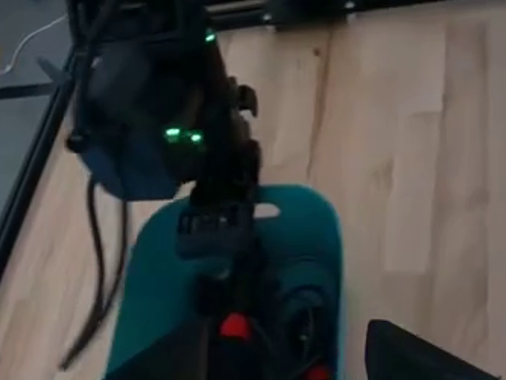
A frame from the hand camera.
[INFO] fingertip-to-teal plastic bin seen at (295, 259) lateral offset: 1.1 inches to the right.
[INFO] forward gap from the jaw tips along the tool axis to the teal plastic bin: 12.1 inches.
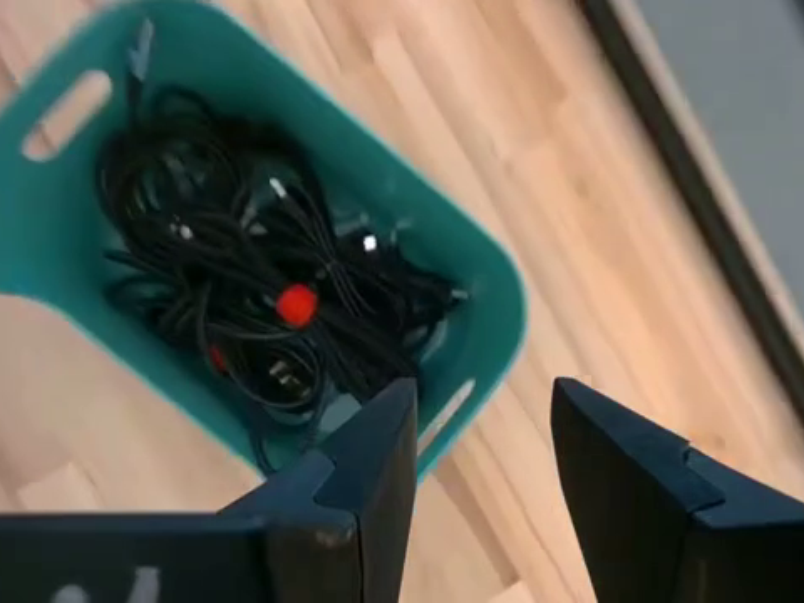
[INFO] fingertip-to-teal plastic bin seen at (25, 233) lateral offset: 10.0 inches to the left.
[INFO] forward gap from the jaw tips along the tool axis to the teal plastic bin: 8.4 inches.
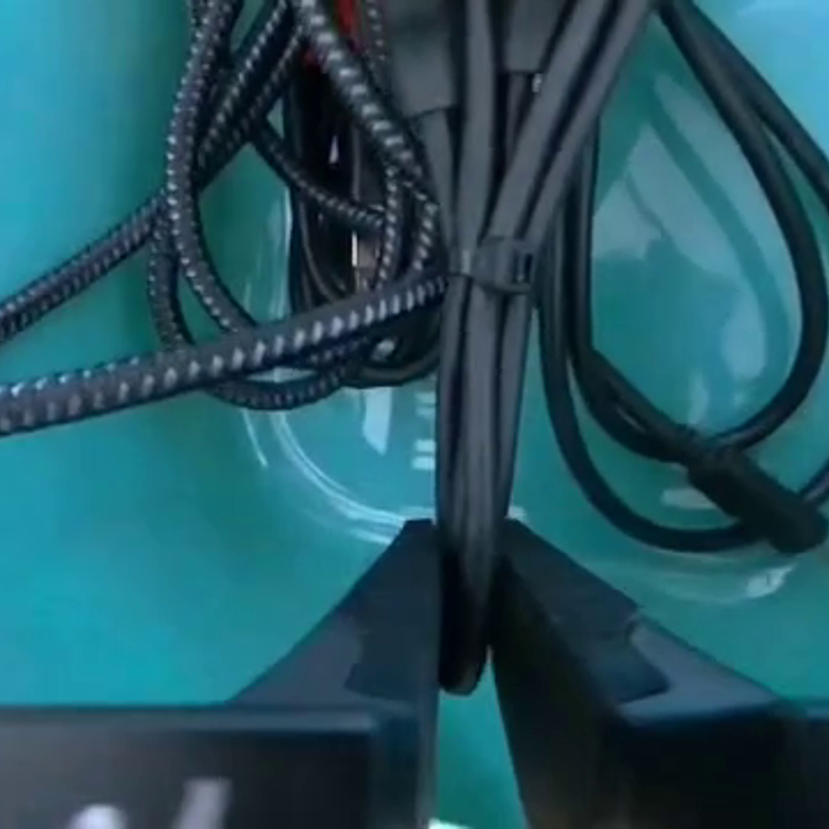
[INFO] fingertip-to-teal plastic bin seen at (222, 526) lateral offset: 1.9 inches to the left.
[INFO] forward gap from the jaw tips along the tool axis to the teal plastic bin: 1.7 inches.
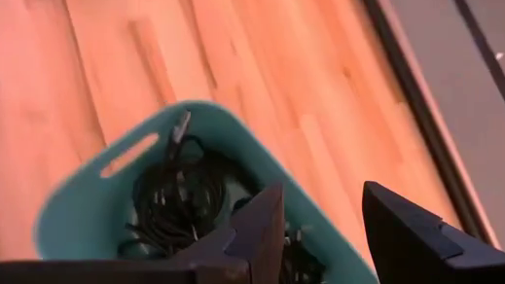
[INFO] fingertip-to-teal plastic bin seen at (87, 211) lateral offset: 8.3 inches to the left.
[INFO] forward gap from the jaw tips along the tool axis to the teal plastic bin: 6.2 inches.
